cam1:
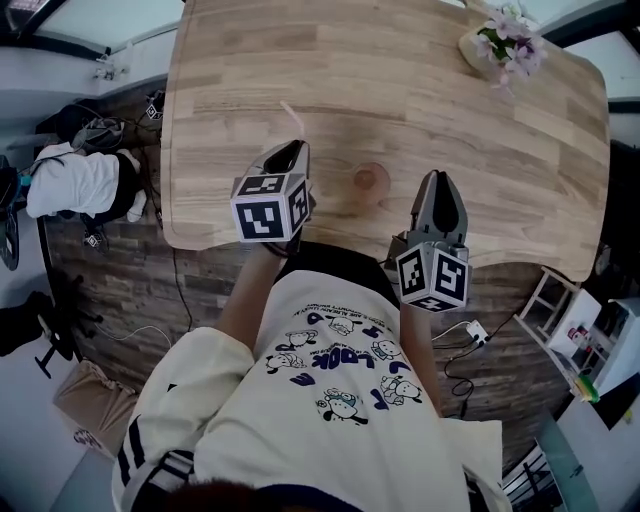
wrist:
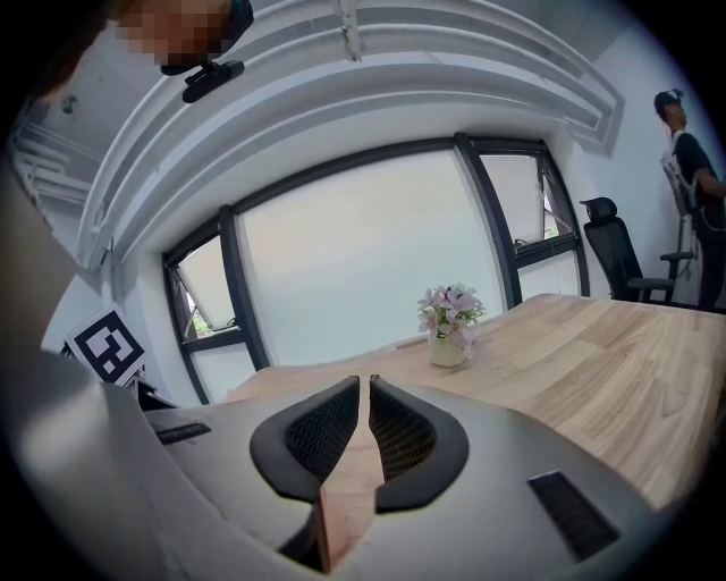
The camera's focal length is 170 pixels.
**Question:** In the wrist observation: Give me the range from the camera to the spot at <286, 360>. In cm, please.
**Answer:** about 102.7 centimetres

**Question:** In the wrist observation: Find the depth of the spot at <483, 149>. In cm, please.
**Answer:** about 81.5 centimetres

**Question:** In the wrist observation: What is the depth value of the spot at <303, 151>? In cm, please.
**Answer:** about 74.0 centimetres

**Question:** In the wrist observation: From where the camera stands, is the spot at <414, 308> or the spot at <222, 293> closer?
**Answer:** the spot at <414, 308>

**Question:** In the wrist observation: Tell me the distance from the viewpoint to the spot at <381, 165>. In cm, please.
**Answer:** about 91.4 centimetres

